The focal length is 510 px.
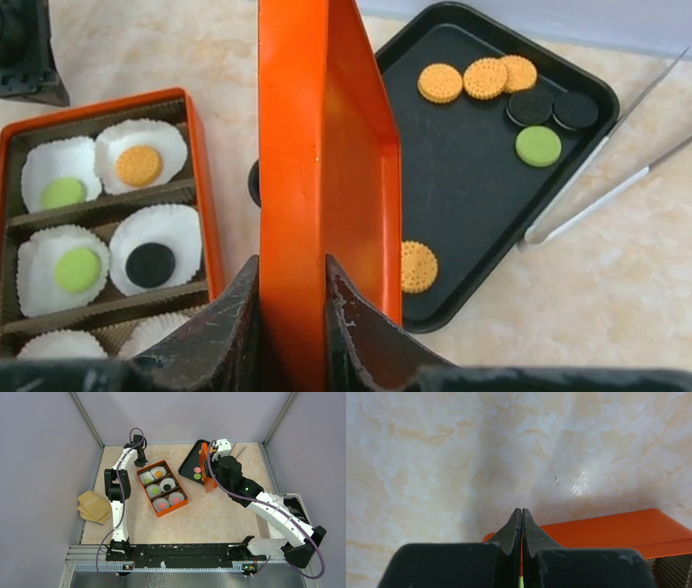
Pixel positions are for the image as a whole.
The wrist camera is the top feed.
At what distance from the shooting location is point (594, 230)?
50.0cm

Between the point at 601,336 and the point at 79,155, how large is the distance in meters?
0.548

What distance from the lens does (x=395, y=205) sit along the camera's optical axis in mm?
324

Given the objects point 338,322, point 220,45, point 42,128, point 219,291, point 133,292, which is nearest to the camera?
point 338,322

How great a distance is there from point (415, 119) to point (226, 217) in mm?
228

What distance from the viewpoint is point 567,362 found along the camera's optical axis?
0.446 meters

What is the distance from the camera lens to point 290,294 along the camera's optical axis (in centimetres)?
10.8

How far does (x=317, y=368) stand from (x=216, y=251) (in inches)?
14.44

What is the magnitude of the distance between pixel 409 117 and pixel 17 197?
0.416m

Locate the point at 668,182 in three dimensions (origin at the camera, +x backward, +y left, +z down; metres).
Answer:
(-0.522, -0.319, -0.013)

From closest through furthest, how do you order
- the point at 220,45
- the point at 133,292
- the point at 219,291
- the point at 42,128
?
the point at 219,291 → the point at 133,292 → the point at 42,128 → the point at 220,45

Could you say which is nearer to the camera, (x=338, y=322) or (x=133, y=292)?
(x=338, y=322)

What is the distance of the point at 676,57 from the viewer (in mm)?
593

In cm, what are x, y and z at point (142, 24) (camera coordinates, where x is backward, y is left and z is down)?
(-62.6, 26.0, -21.9)

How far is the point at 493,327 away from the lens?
0.460m

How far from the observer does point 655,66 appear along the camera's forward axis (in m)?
0.586

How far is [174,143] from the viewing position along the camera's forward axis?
54.0 cm

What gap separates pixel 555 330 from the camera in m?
0.458

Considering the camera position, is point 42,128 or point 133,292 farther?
point 42,128

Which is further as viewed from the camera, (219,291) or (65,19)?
(65,19)

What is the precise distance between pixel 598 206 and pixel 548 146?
0.078 m

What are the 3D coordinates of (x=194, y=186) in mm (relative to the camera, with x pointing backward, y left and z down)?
(-478, 147, -8)

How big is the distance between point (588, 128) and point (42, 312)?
0.569m
